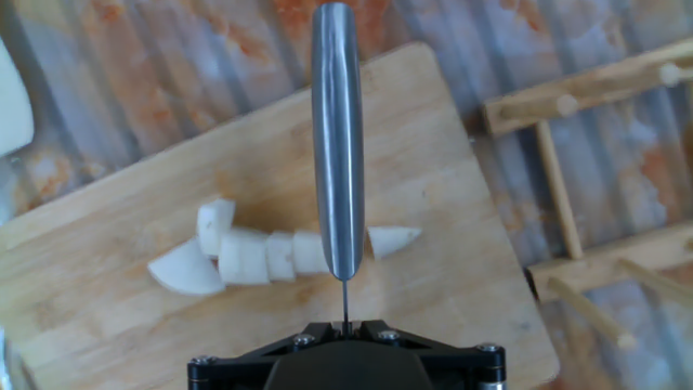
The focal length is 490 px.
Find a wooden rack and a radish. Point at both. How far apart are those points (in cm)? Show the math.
Wooden rack: at (629, 259), depth ≈ 31.0 cm
Radish: at (184, 271), depth ≈ 31.4 cm
Gap across the image ≈ 28.3 cm
Depth gap = 31.4 − 31.0 = 0.4 cm
Total distance = √(gap across the image² + depth gap²) = √(28.3² + 0.4²) = 28.3 cm
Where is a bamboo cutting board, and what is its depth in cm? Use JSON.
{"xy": [106, 332], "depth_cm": 33.4}
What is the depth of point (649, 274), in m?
0.278
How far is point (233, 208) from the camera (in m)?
0.311
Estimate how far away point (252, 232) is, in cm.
30.3
